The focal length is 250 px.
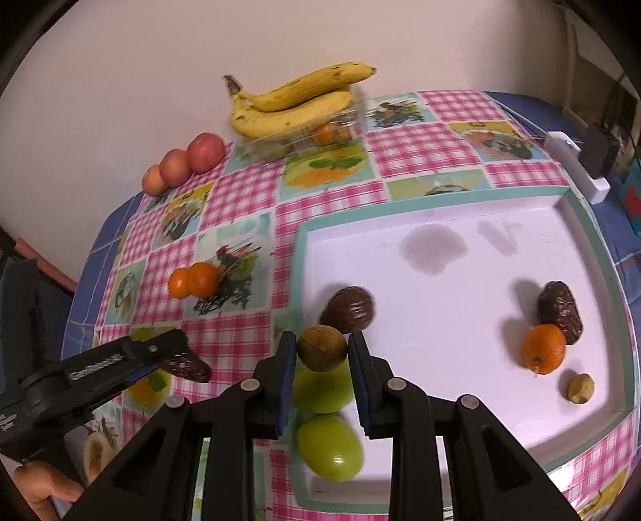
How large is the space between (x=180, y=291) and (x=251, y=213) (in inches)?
4.92

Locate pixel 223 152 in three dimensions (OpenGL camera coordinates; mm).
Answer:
(-177, 228, -389)

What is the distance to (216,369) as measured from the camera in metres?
0.208

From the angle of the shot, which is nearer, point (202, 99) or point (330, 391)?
point (330, 391)

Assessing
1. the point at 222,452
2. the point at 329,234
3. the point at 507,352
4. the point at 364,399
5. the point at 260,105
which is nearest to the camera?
the point at 222,452

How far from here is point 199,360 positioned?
0.150 meters

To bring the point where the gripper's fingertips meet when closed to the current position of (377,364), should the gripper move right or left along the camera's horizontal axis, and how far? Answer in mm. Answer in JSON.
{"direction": "right", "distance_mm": 22}

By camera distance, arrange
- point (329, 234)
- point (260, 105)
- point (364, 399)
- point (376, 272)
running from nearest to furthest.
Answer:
point (364, 399) < point (376, 272) < point (329, 234) < point (260, 105)

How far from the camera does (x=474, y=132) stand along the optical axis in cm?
24.4

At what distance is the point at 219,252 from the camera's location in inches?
10.89

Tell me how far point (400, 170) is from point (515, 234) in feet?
0.455

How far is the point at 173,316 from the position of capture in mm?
258

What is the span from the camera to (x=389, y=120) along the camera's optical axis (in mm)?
308

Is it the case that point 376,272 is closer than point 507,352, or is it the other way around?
point 507,352

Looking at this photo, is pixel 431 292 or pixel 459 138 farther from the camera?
pixel 459 138

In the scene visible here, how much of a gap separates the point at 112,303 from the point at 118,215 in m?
0.358

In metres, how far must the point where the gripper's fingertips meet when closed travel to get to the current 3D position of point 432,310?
0.095

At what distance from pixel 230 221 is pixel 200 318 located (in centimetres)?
12.5

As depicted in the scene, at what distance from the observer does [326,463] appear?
11.6 centimetres

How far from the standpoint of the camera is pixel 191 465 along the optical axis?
5.0cm

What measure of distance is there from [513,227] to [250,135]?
322 mm

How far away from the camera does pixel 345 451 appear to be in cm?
11.9

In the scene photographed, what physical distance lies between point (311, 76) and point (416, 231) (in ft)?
0.832

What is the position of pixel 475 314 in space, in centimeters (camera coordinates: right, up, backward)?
(11.8, -2.9, -15.7)

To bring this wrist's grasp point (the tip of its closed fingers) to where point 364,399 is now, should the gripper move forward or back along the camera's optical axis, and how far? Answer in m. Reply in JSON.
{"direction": "back", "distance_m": 0.054}

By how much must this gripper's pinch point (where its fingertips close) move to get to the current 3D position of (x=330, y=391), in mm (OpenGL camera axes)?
(6, -34, -8)

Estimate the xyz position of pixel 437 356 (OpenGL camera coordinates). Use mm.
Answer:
(85, -58, -155)
